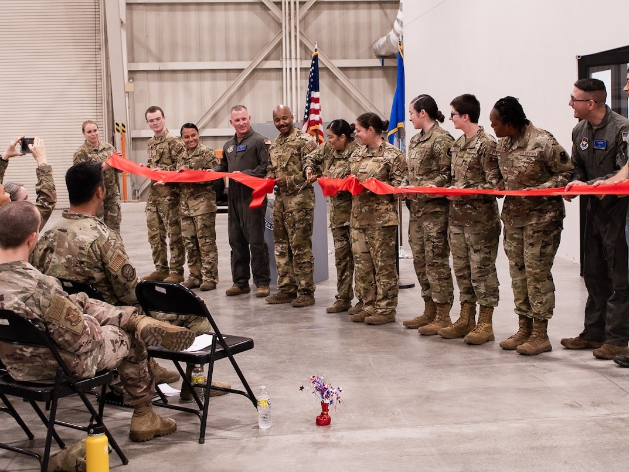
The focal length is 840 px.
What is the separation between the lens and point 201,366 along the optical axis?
16.6ft

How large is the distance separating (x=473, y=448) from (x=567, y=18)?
6125 mm

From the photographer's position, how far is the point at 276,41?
1732 cm

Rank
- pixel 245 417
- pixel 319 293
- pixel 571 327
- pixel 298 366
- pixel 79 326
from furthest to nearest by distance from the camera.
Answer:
pixel 319 293, pixel 571 327, pixel 298 366, pixel 245 417, pixel 79 326

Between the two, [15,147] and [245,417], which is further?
[15,147]

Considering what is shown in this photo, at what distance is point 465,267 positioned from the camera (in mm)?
6085

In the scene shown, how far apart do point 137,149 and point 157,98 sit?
114 centimetres

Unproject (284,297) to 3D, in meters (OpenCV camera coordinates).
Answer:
(-0.28, 0.56, 7.72)

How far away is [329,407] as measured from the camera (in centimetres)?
450

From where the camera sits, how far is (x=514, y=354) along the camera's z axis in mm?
5780

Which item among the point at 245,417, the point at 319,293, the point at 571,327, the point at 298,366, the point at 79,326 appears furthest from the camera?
the point at 319,293

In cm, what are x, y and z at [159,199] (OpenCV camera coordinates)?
(-157, -37, 840)

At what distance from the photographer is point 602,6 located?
8216 mm

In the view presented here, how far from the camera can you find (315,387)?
176 inches

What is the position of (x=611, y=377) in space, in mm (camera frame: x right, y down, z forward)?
(1731, 825, 5178)

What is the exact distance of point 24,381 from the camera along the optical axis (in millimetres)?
3729

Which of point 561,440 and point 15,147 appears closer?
point 561,440

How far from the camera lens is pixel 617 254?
18.4ft

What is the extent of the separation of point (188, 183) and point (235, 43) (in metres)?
9.90

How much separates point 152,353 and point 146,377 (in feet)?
0.58

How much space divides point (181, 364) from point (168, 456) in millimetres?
1572

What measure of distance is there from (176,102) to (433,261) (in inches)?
474

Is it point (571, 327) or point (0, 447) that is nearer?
point (0, 447)
